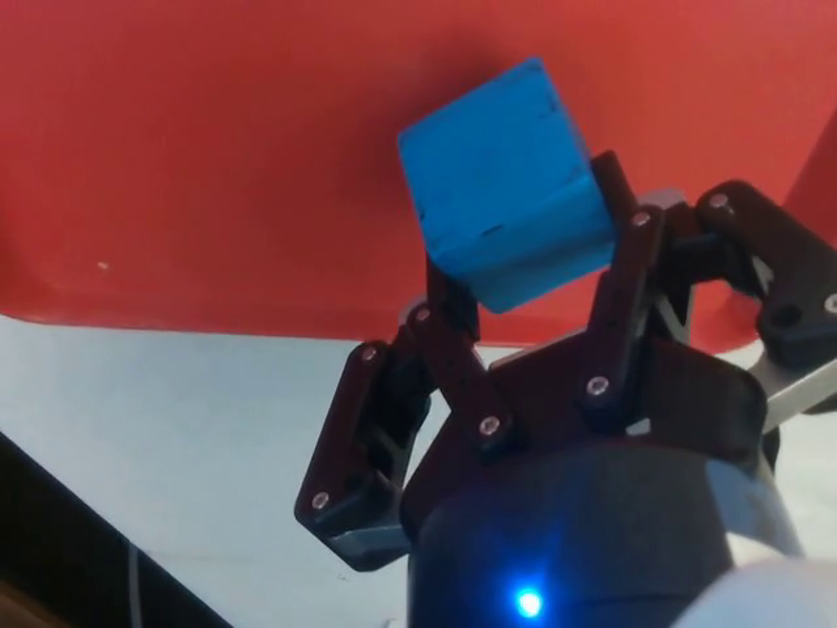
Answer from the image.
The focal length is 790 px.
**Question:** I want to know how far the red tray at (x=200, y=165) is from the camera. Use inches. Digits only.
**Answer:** 12.3

